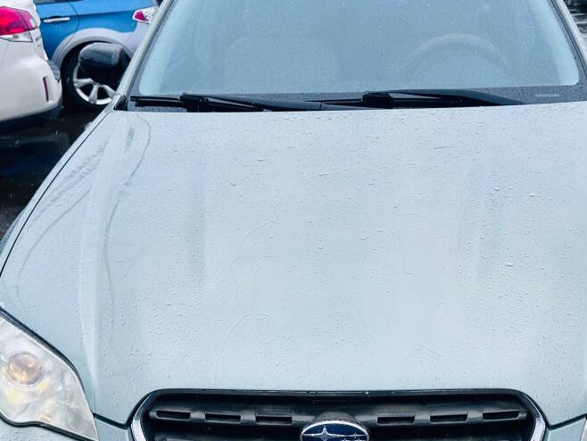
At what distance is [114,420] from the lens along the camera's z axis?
172 centimetres

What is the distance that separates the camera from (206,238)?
6.84 ft

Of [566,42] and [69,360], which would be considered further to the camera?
[566,42]

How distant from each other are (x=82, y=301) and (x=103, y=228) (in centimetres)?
29

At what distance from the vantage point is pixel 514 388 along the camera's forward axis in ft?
5.32

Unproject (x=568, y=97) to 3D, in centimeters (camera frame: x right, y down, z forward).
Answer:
(88, -39, 271)

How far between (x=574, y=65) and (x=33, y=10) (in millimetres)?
4914

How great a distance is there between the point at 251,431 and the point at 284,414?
79 millimetres

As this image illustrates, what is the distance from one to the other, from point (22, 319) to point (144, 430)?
1.39 ft

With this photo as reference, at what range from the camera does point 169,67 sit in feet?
9.97

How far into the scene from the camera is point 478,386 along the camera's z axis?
1619mm

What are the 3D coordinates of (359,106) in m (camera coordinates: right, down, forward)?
(0.21, -0.36, 2.73)

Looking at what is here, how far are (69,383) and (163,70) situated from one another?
1.50 metres

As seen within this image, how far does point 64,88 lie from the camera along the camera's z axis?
8.84 metres

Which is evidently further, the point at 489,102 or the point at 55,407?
the point at 489,102

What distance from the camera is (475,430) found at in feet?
5.36

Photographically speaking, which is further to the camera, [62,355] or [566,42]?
[566,42]

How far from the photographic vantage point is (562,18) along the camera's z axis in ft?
10.1

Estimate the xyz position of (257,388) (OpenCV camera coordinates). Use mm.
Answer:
(-71, 331, 1658)

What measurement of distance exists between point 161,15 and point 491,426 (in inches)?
86.0

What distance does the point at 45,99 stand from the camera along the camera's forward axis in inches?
254
